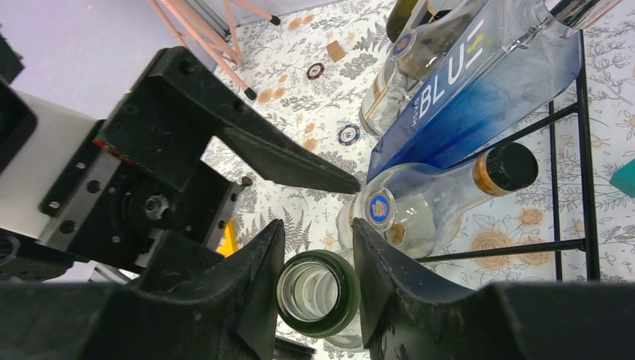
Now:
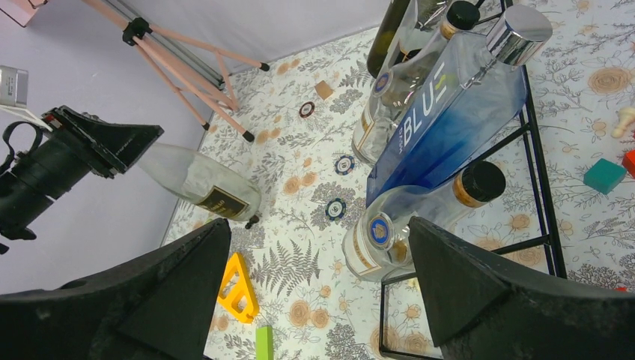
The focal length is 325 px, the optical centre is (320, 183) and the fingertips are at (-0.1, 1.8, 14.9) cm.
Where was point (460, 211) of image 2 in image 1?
[475, 199]
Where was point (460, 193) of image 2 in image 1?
[480, 177]
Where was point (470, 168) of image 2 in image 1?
[499, 149]
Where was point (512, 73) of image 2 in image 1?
[566, 40]
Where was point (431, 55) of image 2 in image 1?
[462, 18]
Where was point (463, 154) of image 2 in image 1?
[482, 136]
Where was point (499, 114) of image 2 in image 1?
[540, 89]
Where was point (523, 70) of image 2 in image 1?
[580, 37]
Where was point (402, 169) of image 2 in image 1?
[411, 145]
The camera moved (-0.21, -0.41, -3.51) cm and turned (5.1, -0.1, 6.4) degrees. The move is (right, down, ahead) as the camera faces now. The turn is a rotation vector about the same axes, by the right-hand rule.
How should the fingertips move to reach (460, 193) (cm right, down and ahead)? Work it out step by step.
Same point in image 1: (480, 177)
Lens distortion: small
Without the rotation = (480, 177) rotated by (-5.1, 0.1, -6.4) degrees = (481, 188)
Disparity in x = 481 - 460 = 21 px
Pixels from centre = 481 - 320 = 161 px
Depth = (focal length · move right - pixels from centre · move ahead) / disparity = (325 · (-0.21) - 161 · (-3.51)) / 21 = (-68.25 - (-565.11)) / 21 = 496.86 / 21 = 23.7 cm
Right of the camera = (x - centre x) · depth / focal length = (460 - 320) · 23.7 / 325 = 10.2 cm
Down from the camera = (y - centre y) · depth / focal length = (193 - 183) · 23.7 / 325 = 0.7 cm
From the fingertips = (right, down, depth) - fingertips = (10.2, 0.7, 23.7) - (-0.1, 1.8, 14.9) = (10.3, -1.1, 8.8) cm
If I closed now, would that point be between the fingertips? no
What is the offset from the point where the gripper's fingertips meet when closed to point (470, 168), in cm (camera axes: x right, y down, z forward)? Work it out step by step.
Same point in image 1: (499, 149)
Lens distortion: small
Without the rotation = (499, 149) rotated by (-5.1, 0.1, -6.4) degrees = (495, 158)
Disparity in x = 495 - 470 = 25 px
Pixels from centre = 495 - 320 = 175 px
Depth = (focal length · move right - pixels from centre · move ahead) / disparity = (325 · (-0.21) - 175 · (-3.51)) / 25 = (-68.25 - (-614.25)) / 25 = 546 / 25 = 21.8 cm
Right of the camera = (x - centre x) · depth / focal length = (470 - 320) · 21.8 / 325 = 10.1 cm
Down from the camera = (y - centre y) · depth / focal length = (168 - 183) · 21.8 / 325 = -1.0 cm
From the fingertips = (right, down, depth) - fingertips = (10.1, -1.0, 21.8) - (-0.1, 1.8, 14.9) = (10.2, -2.8, 6.9) cm
If I closed now, would that point be between the fingertips? no
